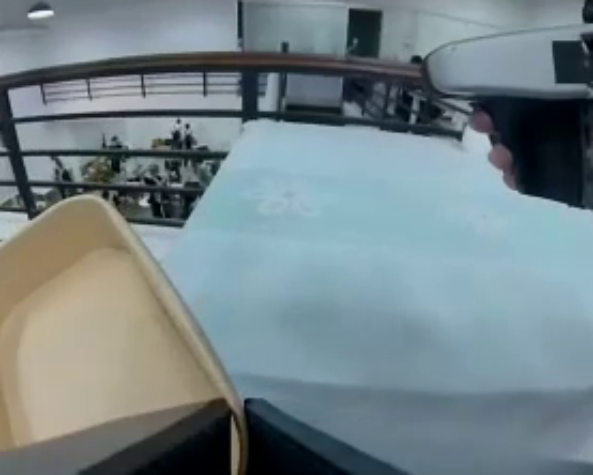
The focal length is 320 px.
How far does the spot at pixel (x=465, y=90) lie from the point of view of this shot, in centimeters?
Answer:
Approx. 13.7 cm
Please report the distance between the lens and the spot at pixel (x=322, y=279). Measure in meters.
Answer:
Approx. 0.374 m
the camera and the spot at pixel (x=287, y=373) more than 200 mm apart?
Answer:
Yes
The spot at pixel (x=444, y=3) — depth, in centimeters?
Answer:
Approx. 541.0 cm
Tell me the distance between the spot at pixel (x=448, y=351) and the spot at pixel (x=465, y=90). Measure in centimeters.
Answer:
Approx. 24.8 cm
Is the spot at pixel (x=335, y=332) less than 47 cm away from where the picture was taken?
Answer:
Yes
